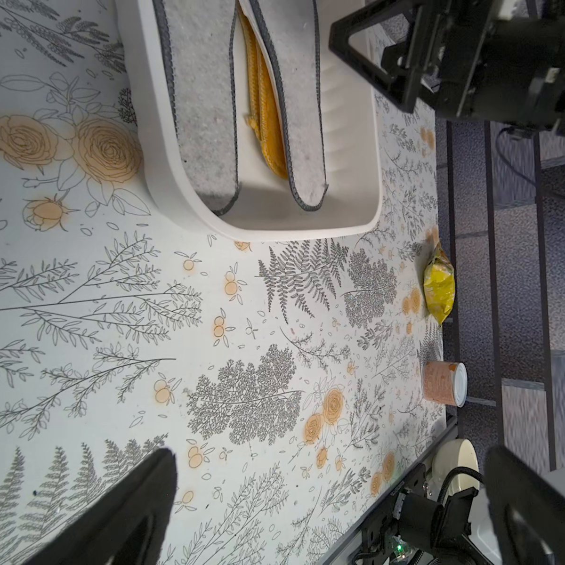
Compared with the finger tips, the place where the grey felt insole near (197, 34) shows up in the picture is higher.
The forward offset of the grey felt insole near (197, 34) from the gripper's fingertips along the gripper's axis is 21.5cm.
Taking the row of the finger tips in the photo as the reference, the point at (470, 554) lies below it.
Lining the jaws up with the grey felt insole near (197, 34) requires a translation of 9.2cm left and 13.3cm up.
